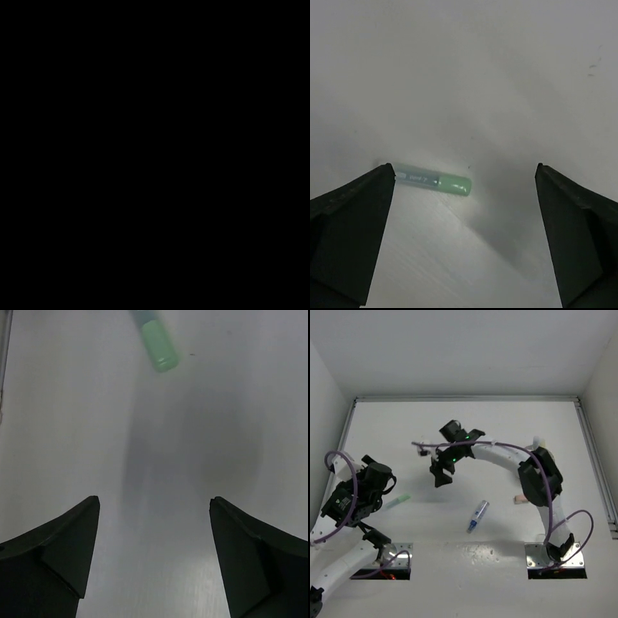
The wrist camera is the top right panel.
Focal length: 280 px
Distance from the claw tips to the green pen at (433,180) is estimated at 210 mm.
